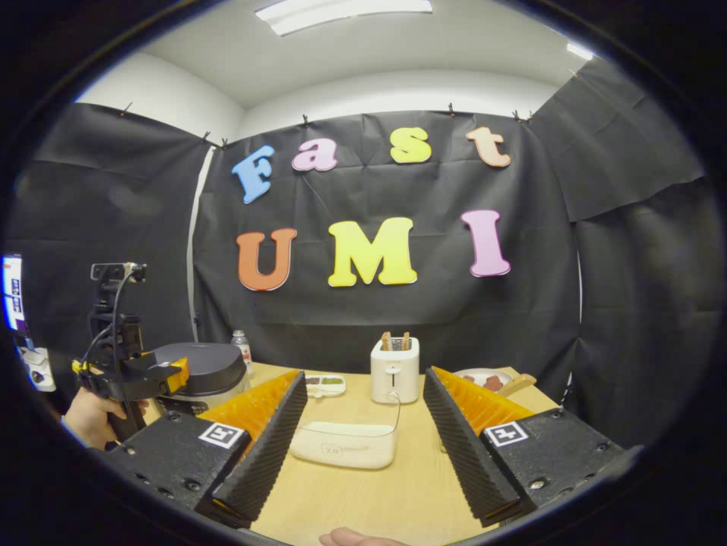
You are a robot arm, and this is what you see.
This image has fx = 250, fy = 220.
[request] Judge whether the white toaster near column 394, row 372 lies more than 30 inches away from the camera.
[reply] No.
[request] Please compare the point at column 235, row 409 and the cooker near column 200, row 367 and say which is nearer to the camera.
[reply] point at column 235, row 409
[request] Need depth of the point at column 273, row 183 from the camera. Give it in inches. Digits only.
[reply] 41.5
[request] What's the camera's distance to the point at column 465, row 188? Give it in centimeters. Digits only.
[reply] 90.7
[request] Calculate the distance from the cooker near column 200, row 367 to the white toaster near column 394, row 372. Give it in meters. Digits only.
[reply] 0.427
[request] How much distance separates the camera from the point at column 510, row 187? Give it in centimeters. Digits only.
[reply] 83.9
